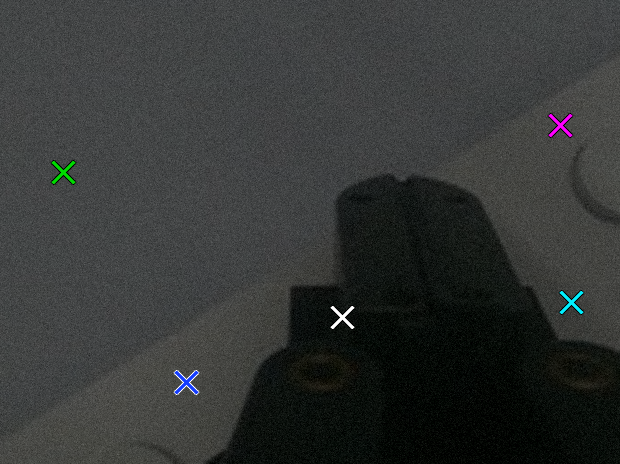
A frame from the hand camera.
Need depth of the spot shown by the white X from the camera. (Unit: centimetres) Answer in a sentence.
Looking through the camera, the spot shown by the white X is about 7.8 cm away.
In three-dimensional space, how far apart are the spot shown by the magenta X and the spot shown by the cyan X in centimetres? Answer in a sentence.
The segment joining the spot shown by the magenta X and the spot shown by the cyan X has a length of 2.8 cm.
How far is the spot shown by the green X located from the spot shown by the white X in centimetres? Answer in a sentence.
The estimated distance from the spot shown by the white X to the spot shown by the green X is 9.1 cm.
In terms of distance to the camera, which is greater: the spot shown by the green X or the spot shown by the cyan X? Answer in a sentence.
In this photo, of the spot shown by the green X and the spot shown by the cyan X, the more distant one is the spot shown by the green X.
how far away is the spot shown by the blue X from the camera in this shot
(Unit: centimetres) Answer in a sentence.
The spot shown by the blue X lies at roughly 10.9 cm from the camera.
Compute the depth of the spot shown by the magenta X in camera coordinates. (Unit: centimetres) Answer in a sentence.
The camera is separated from the spot shown by the magenta X by 12.1 cm.
